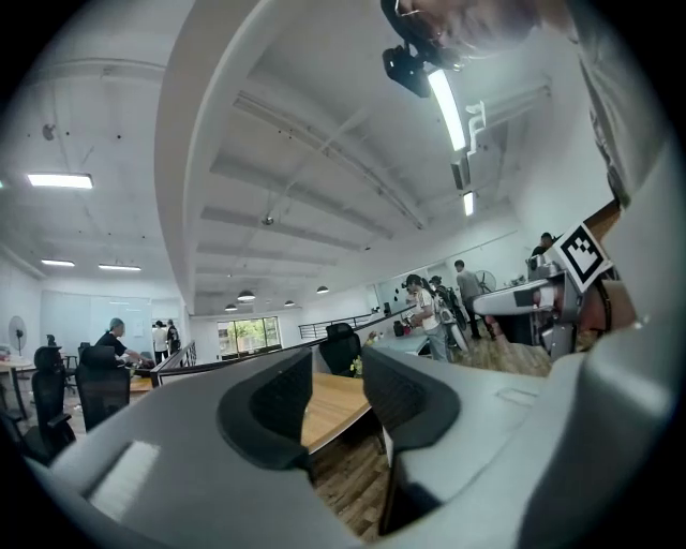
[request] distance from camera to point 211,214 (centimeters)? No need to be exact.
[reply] 291 centimeters.
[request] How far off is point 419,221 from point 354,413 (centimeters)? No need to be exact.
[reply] 508 centimeters.
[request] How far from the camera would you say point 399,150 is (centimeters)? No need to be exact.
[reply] 228 centimeters.
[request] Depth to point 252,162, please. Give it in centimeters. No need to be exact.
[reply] 211 centimeters.
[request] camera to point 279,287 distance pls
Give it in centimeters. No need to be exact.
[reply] 717 centimeters.
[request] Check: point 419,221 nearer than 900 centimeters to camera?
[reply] Yes.
